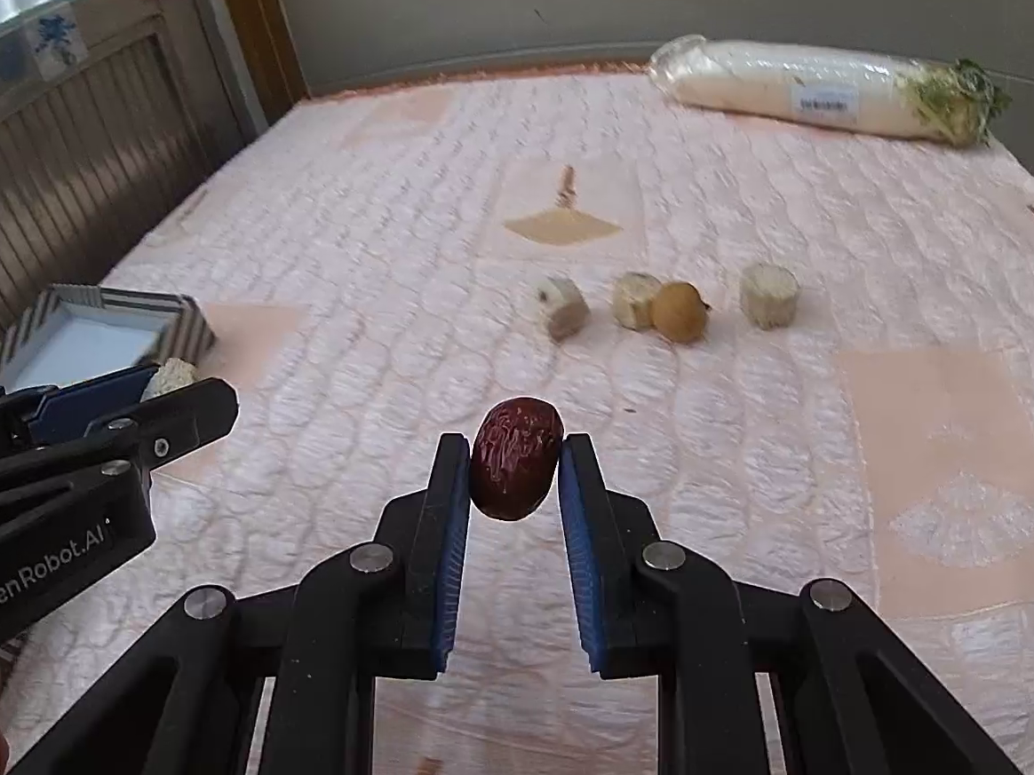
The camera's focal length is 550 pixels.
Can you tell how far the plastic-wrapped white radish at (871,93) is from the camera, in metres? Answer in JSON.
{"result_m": 0.342}
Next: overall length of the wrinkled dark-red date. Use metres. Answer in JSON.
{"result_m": 0.027}
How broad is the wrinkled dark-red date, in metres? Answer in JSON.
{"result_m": 0.018}
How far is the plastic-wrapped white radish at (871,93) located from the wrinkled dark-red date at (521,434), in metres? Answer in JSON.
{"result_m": 0.425}
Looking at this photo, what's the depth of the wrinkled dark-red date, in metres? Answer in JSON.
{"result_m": 0.114}
